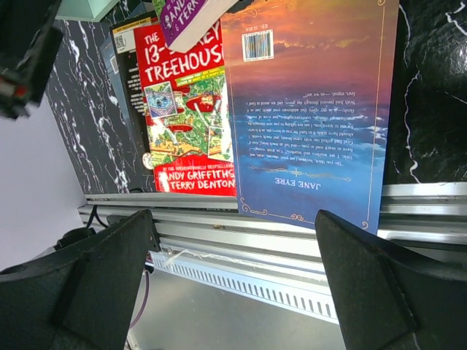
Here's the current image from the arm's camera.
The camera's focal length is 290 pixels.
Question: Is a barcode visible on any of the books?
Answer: Yes, there is.

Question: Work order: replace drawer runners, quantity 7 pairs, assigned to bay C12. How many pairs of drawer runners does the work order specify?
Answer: The work order specifies 7 pairs of drawer runners.

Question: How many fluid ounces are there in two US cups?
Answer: There are 16 US fluid ounces in two US cups.

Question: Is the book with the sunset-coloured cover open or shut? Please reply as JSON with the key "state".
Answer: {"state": "shut"}

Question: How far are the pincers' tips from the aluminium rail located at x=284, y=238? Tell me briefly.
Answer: roughly 217 mm

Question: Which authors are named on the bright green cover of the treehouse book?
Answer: The treehouse book's cover is mainly red rather than bright green, and it names Andy Griffiths and Terry Denton.

